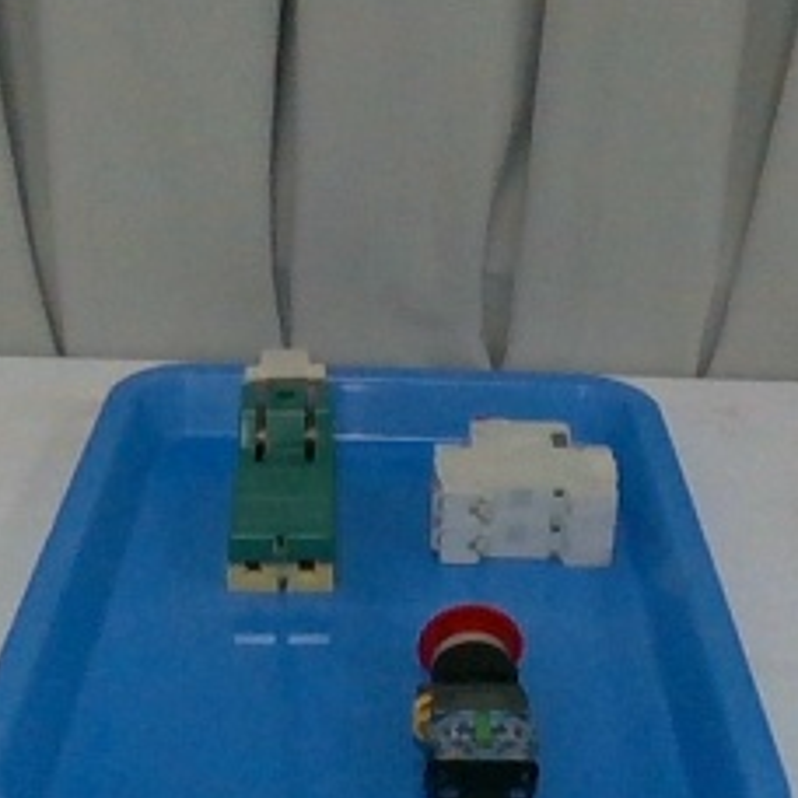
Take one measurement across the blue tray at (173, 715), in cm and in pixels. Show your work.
True size: about 25.9 cm
Edge pixels: (20, 608), (734, 630)
Size in pixels = sqrt((734 - 20)^2 + (630 - 608)^2) = 714 px
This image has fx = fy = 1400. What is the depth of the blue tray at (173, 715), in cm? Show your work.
Depth = focal length * true size / size in pixels = 1400 * 25.9 / 714 = 50.8 cm
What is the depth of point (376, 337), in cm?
73.8
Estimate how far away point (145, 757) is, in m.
0.49
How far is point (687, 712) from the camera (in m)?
0.49
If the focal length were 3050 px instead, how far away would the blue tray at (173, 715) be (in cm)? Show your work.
Depth = focal length * true size / size in pixels = 3050 * 25.9 / 714 = 110.6 cm
